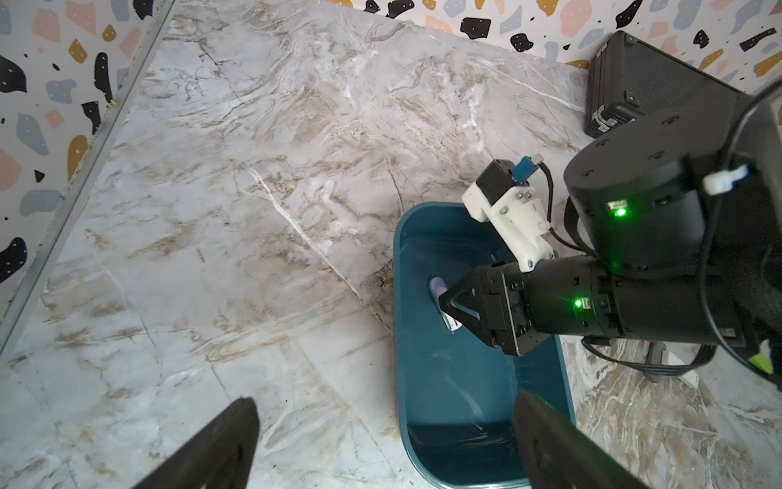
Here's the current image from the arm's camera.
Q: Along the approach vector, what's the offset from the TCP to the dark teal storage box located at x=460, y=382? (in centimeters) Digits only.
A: 14.3
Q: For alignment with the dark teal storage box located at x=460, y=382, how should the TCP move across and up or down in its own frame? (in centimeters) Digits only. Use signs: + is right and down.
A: [+7.9, +16.6]
